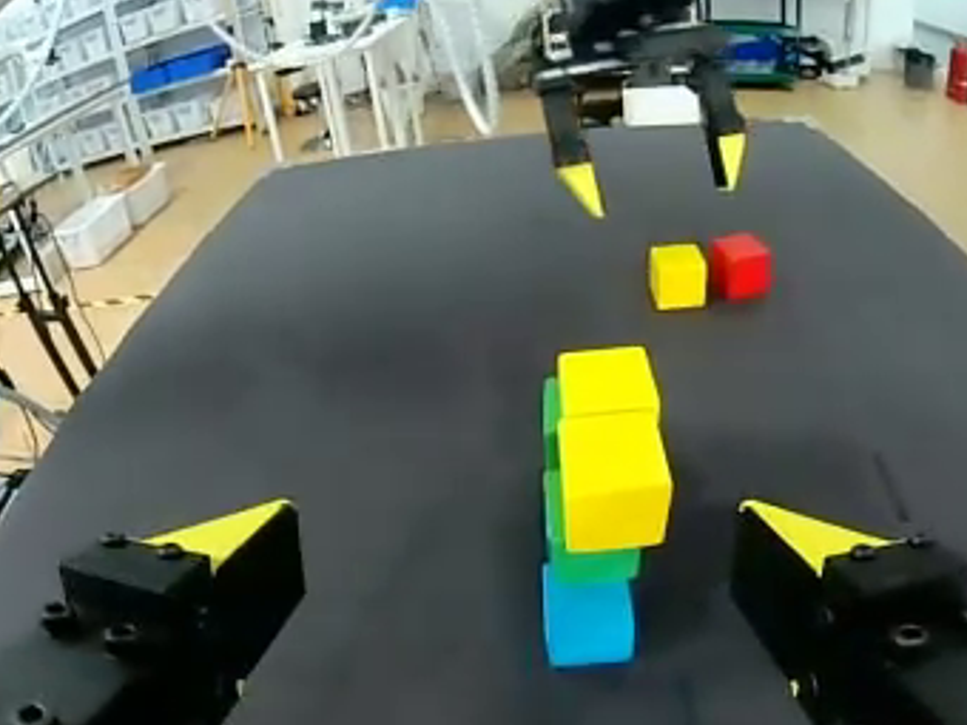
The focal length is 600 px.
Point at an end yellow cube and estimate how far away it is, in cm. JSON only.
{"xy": [598, 379], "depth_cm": 19.3}
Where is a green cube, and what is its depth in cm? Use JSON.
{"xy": [581, 570], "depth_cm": 18.7}
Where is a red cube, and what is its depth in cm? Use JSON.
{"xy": [738, 257], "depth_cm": 36.7}
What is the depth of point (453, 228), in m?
0.496
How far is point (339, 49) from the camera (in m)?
1.996
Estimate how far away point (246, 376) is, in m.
0.351
